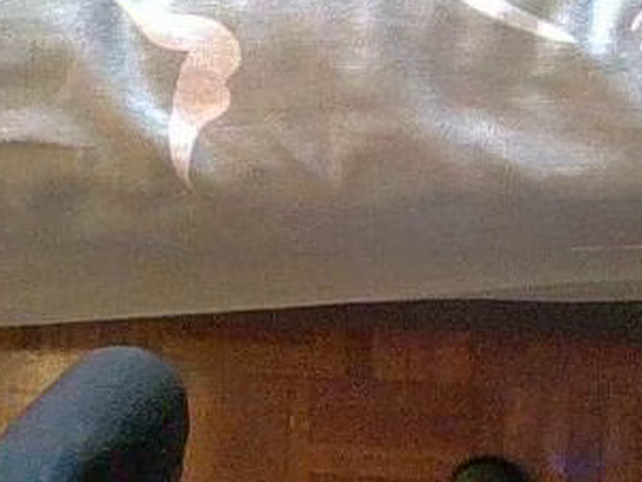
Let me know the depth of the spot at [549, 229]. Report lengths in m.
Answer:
approx. 0.295 meters
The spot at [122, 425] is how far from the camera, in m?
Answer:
approx. 0.084 meters
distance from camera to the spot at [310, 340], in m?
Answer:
approx. 0.687 meters
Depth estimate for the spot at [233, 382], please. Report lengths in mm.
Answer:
approx. 693 millimeters
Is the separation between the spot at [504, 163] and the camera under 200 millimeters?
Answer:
no
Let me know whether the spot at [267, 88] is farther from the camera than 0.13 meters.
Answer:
yes
